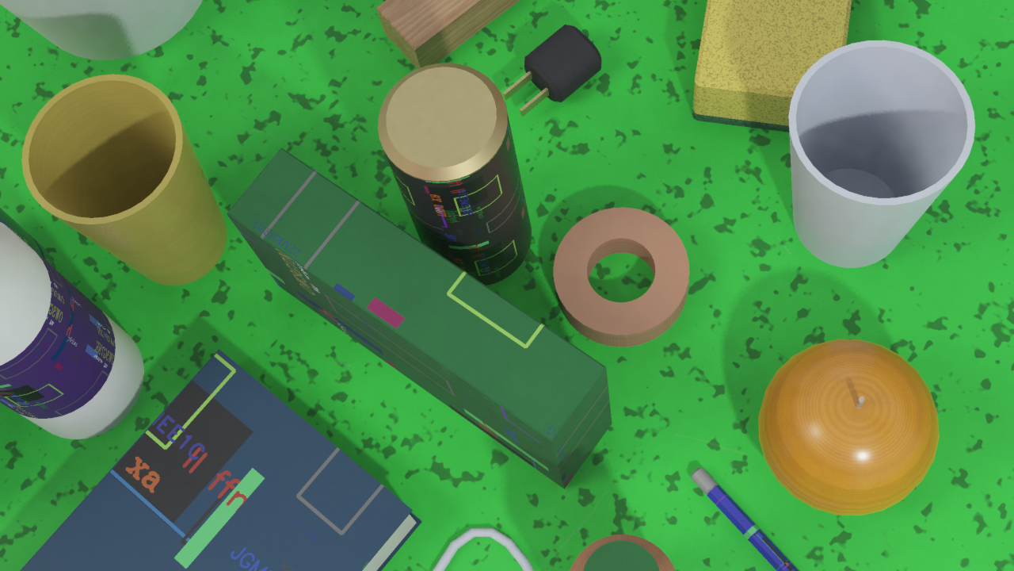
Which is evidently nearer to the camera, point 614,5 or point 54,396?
point 54,396

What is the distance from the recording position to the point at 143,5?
0.711m

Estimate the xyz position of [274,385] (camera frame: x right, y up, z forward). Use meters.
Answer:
(-0.111, -0.048, 0.687)

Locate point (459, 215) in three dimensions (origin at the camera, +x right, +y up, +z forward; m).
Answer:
(-0.020, 0.030, 0.605)

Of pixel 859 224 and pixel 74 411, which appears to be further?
pixel 74 411

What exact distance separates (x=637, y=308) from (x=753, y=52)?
134mm

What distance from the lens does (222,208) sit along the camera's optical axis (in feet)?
2.365

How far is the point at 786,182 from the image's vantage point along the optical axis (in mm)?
697

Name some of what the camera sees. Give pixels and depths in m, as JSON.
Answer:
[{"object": "can", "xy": [458, 168], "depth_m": 0.570}]

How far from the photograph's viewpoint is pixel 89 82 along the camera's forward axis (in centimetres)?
62.9

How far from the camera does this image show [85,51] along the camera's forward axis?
2.446ft

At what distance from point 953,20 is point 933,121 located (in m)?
0.120

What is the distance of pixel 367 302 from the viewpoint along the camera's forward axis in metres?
0.595

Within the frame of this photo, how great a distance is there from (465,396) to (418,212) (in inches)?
3.22

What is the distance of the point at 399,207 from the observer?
71.2 cm

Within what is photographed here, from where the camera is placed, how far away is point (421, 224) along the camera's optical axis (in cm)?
63.3

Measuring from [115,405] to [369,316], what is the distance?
153mm

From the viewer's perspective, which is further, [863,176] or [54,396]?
[863,176]
